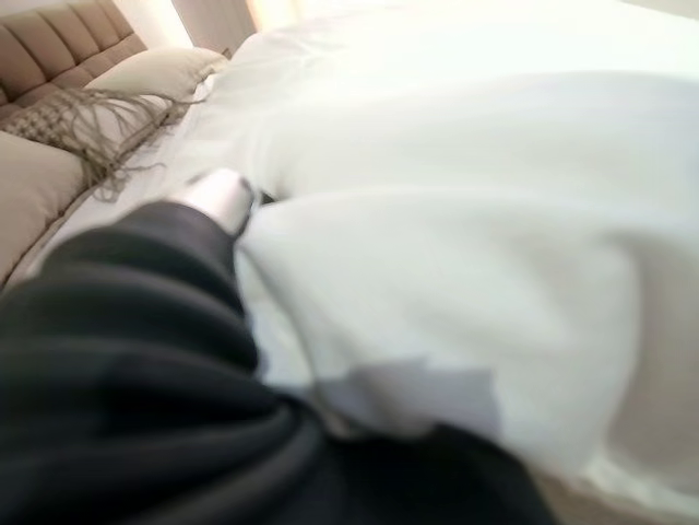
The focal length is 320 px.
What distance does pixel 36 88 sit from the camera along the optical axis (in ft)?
3.289

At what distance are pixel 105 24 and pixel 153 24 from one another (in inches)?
29.21

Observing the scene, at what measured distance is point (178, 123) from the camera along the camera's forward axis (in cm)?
94.2

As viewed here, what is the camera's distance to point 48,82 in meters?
1.048

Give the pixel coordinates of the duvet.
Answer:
(459, 220)

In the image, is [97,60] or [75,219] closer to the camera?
[75,219]

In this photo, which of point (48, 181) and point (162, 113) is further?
point (162, 113)

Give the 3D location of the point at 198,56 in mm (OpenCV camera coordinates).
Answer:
(-482, -819, 1279)

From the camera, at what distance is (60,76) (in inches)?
42.97

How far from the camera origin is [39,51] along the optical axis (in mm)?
1033

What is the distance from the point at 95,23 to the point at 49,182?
104.2 cm

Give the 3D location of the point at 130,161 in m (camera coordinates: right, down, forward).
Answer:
(-0.469, -0.256, 0.802)

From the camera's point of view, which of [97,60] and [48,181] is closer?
[48,181]

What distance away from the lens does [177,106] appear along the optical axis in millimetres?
1010

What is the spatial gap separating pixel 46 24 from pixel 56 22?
53mm

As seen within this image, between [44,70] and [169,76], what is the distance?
0.397 meters

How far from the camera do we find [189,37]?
2.237 metres

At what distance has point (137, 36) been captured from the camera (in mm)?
1500
